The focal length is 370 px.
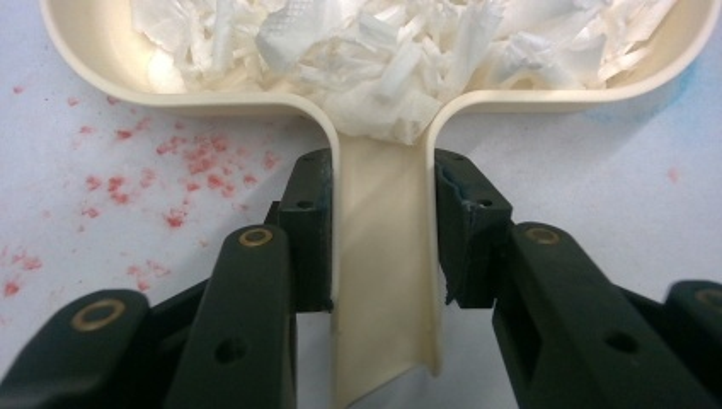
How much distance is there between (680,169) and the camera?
0.111m

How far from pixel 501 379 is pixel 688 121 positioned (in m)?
0.096

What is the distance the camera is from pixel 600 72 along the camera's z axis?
97 mm

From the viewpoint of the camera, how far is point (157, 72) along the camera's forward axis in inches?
4.06

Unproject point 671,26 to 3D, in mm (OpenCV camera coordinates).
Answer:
(80, -46, 95)

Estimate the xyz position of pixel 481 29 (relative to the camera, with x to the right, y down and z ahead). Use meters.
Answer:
(0.030, -0.043, 0.091)

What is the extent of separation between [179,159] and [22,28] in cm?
6.5

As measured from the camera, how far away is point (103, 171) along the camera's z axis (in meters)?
0.112

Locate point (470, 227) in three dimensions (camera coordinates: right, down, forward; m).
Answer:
(0.020, 0.004, 0.069)

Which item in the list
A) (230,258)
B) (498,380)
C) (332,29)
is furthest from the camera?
(498,380)

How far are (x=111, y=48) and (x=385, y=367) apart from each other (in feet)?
0.377

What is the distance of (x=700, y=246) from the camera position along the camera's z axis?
0.110 metres

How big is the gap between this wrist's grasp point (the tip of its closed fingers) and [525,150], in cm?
4.7

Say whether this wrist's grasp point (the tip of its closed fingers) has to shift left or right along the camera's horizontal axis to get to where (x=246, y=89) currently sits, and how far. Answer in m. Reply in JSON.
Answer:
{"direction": "left", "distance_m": 0.036}

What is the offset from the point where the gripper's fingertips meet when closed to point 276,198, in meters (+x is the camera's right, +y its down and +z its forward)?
(-0.030, 0.003, 0.004)

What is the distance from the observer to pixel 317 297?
0.073 metres

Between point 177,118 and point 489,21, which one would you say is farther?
point 177,118

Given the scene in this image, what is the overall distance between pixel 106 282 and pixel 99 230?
0.051 ft

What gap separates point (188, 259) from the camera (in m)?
0.111

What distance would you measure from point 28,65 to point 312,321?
118 millimetres

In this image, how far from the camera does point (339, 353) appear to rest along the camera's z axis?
9.6 centimetres

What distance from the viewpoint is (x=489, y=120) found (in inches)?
4.41

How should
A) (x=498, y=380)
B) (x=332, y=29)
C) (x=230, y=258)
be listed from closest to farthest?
(x=230, y=258)
(x=332, y=29)
(x=498, y=380)

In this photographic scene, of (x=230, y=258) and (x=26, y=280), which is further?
(x=26, y=280)

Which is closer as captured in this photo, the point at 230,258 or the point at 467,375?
the point at 230,258

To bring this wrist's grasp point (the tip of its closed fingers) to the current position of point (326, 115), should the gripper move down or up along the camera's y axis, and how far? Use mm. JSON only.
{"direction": "up", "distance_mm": 17}

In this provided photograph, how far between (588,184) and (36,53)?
174 mm
